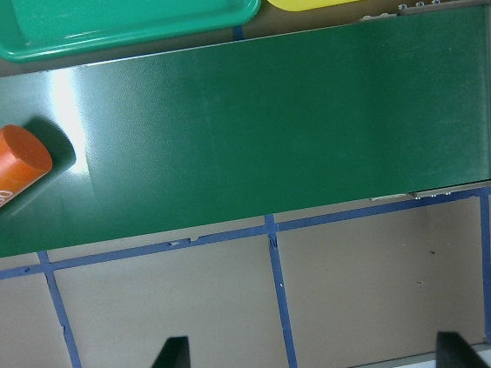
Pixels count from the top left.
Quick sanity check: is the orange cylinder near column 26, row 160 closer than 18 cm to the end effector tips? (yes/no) No
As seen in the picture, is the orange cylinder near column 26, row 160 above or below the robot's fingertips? Above
